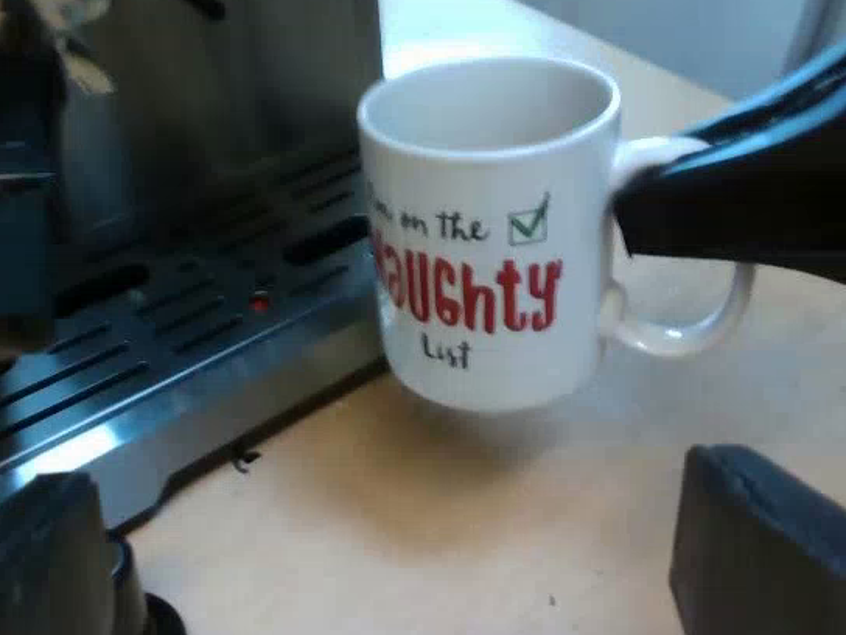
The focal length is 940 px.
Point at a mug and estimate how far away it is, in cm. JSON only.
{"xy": [498, 157], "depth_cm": 25.8}
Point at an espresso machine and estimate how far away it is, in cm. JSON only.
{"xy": [115, 262], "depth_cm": 44.1}
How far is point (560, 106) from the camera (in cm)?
31.5
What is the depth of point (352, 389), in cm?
46.1
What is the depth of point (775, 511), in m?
0.096
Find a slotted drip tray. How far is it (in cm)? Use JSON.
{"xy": [190, 340], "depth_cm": 40.2}
